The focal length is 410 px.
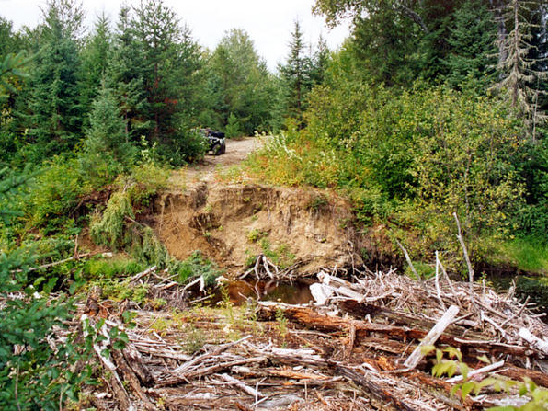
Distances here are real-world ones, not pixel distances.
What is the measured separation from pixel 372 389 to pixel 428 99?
10732mm

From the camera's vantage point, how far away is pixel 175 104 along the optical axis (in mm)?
14156

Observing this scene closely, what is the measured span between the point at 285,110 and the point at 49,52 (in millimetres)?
10309

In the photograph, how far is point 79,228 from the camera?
1041 centimetres

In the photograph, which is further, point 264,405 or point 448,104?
point 448,104

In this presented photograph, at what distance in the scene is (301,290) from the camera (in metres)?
10.2

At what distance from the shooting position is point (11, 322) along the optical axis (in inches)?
88.1

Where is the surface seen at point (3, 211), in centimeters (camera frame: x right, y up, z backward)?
(-134, -3, -205)

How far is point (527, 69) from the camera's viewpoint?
13.6 meters

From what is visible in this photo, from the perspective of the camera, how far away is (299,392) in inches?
156

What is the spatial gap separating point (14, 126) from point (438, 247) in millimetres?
14240

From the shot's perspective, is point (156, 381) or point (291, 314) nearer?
point (156, 381)

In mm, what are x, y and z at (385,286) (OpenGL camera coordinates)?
(1652, -1197, -6137)

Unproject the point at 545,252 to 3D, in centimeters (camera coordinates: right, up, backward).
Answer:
(820, -142, -1255)

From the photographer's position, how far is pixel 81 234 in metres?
10.8

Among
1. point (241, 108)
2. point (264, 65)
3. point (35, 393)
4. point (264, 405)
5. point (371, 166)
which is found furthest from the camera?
point (264, 65)

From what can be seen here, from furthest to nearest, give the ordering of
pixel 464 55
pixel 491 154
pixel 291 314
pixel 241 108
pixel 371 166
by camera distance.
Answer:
pixel 241 108, pixel 464 55, pixel 371 166, pixel 491 154, pixel 291 314

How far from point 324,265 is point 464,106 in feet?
19.7

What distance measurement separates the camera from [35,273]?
881 centimetres

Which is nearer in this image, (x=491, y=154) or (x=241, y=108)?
(x=491, y=154)

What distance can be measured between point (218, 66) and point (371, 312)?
27.5m

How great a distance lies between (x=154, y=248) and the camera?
416 inches

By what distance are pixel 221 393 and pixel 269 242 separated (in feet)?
25.7
